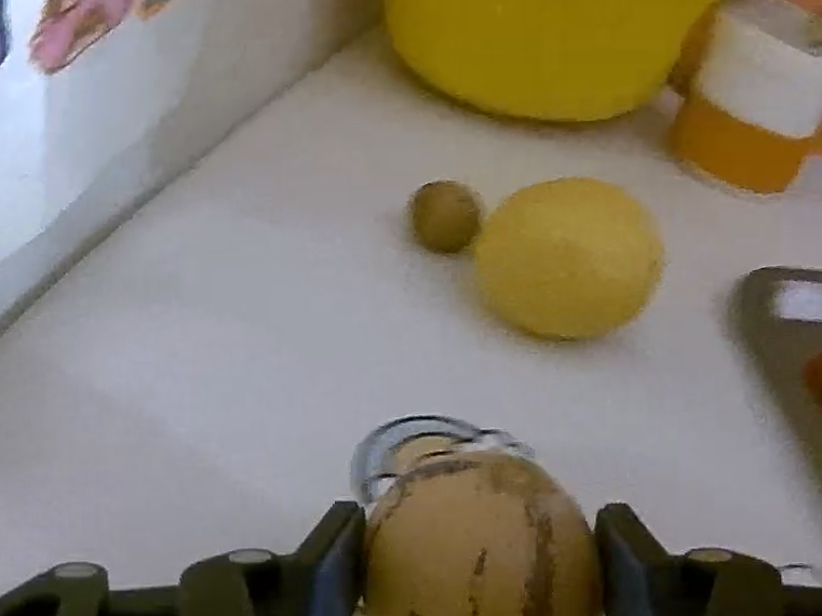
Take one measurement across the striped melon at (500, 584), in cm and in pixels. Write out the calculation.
Real span ≈ 3.9 cm
Edges: (366, 584), (601, 584)
Span in the image = 601 - 366 = 235 px
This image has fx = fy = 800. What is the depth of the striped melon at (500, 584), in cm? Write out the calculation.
Distance = focal length * real span / span in the image = 800 * 3.9 / 235 = 13.3 cm
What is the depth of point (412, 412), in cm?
23.6
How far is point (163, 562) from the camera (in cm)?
17.3
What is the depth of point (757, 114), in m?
0.399
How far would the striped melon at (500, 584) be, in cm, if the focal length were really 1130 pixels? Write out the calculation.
Distance = focal length * real span / span in the image = 1130 * 3.9 / 235 = 18.8 cm
